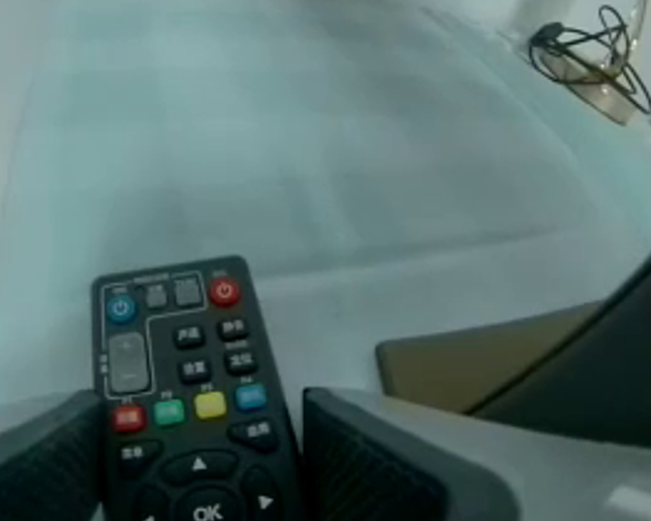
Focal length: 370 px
depth to the black remote control at column 195, row 435: 101 mm.
the surface at column 108, row 43 distance from viewpoint: 207 mm.
camera-to-surface at column 321, row 358 distance: 132 mm.
